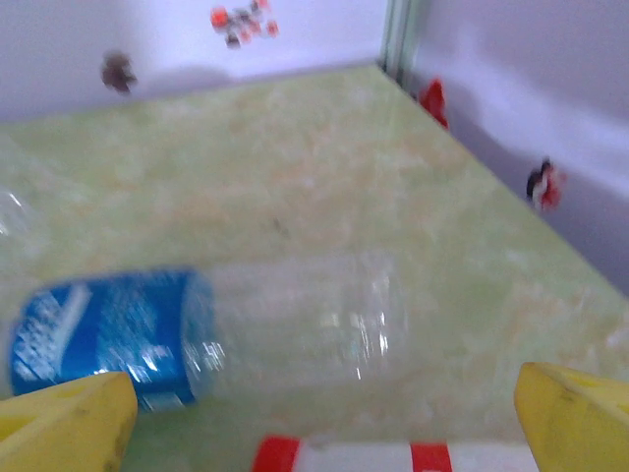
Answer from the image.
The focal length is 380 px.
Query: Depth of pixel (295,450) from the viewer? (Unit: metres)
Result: approximately 0.160 m
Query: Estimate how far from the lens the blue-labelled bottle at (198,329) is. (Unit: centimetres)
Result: approximately 16.4 cm
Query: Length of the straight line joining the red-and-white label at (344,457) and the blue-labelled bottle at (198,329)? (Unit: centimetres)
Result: approximately 8.7 cm
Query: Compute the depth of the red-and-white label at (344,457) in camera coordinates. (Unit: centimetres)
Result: approximately 17.0 cm
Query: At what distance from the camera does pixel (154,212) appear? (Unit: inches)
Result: approximately 11.1 in
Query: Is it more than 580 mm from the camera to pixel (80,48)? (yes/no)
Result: no
